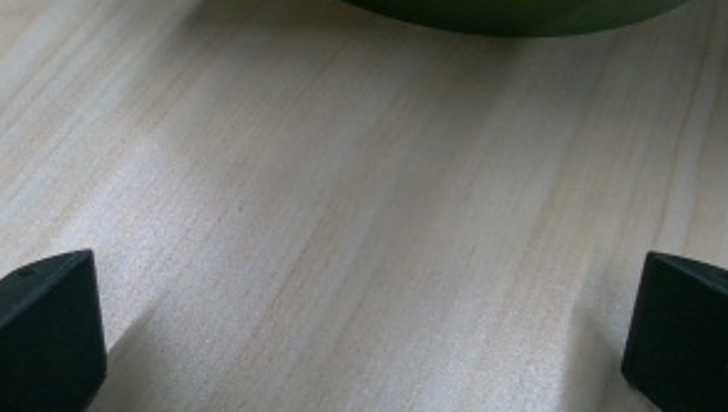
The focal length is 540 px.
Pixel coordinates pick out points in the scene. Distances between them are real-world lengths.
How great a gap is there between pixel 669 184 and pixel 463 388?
66mm

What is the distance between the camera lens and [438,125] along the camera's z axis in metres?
0.126

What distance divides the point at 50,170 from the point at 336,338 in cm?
7.1

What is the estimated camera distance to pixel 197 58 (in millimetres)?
130

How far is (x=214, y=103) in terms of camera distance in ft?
0.405

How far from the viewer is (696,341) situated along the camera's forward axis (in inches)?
3.04

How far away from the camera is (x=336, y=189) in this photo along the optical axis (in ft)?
0.377

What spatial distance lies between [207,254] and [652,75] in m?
0.114

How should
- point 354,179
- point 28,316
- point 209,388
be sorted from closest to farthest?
point 28,316
point 209,388
point 354,179

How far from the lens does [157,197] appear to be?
11.0 centimetres

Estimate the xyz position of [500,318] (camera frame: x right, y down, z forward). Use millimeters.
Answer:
(26, 21, 104)

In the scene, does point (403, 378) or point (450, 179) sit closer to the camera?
point (403, 378)

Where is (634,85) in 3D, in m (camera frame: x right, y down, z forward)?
(0.064, -0.029, 0.136)

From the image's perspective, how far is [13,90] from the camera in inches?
4.75

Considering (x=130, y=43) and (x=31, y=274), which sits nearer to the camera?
(x=31, y=274)

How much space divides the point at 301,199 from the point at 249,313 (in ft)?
0.088

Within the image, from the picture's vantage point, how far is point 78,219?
0.106 m

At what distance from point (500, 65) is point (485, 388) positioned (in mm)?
78

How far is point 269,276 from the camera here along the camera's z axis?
0.340 ft

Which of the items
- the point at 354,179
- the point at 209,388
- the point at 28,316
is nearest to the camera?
the point at 28,316

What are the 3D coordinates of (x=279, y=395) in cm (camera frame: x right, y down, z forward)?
(-1.5, 3.4, 9.3)

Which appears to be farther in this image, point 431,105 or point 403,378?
point 431,105

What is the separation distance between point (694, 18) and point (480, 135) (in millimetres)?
72
